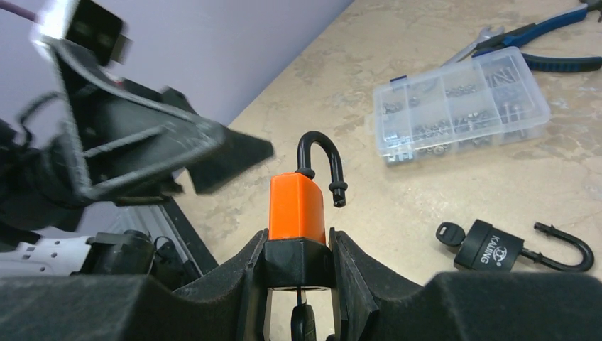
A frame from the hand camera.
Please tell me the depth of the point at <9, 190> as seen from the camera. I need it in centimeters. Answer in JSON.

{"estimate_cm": 22}

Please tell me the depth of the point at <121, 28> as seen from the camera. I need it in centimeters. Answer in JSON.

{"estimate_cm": 24}

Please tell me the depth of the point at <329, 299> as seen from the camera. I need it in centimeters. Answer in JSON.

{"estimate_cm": 38}

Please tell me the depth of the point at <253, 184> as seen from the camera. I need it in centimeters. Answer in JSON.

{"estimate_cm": 56}

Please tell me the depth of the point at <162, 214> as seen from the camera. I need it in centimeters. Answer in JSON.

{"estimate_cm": 62}

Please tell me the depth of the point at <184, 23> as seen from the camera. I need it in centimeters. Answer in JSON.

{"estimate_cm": 59}

